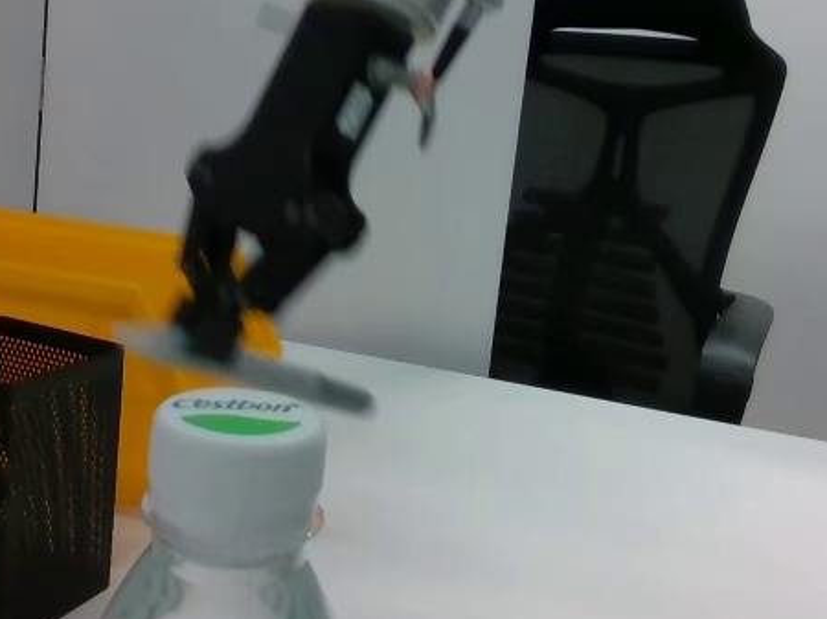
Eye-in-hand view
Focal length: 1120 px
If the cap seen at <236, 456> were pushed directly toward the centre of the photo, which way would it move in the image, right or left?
Right
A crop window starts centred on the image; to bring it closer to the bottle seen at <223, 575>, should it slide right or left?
Left
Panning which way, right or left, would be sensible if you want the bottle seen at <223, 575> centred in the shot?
Left
